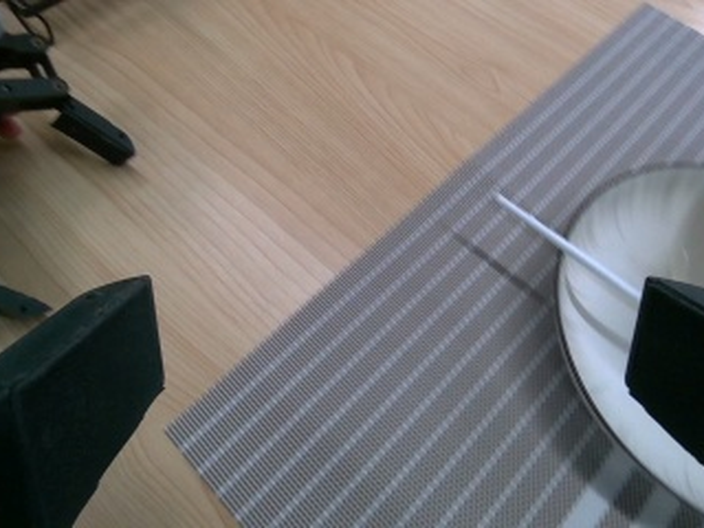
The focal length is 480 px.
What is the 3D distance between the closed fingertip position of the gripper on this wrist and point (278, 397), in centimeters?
13.0

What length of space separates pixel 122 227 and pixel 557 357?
23.7 centimetres

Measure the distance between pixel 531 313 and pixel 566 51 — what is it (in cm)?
20.7

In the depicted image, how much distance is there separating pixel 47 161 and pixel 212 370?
0.163 m

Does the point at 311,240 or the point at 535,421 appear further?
the point at 311,240

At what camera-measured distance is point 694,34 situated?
35.4cm

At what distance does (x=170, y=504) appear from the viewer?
0.657ft

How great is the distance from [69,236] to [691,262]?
0.304 meters

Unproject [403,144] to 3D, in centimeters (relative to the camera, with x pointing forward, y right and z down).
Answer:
(29.3, 3.2, -7.3)

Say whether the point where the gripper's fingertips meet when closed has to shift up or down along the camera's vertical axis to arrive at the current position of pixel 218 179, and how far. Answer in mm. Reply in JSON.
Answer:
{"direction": "up", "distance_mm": 55}

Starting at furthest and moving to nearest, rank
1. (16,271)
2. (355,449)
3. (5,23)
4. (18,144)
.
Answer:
(5,23)
(18,144)
(16,271)
(355,449)

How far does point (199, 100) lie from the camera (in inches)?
11.79

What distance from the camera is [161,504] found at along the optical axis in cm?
20.0

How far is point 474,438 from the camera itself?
0.719 feet

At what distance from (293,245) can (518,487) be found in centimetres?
15.8

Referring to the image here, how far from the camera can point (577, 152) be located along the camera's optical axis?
297 millimetres

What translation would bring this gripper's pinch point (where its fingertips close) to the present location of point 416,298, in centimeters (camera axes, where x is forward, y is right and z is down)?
(13.6, 2.5, 1.1)

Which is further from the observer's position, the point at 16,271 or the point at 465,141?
the point at 465,141

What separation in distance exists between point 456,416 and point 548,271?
0.096 m

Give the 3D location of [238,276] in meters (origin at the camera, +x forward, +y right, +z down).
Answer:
(0.249, -0.059, 0.006)

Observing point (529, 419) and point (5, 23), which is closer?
point (529, 419)

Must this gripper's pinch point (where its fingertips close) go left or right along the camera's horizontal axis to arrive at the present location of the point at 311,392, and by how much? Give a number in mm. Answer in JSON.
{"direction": "left", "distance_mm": 27}

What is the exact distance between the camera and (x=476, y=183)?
282 mm

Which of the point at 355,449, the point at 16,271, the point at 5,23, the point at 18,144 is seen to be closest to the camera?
the point at 355,449

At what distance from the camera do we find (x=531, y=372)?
234 mm

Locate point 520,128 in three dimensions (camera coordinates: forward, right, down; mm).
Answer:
(303, 107, -86)

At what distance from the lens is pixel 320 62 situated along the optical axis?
32.0 centimetres
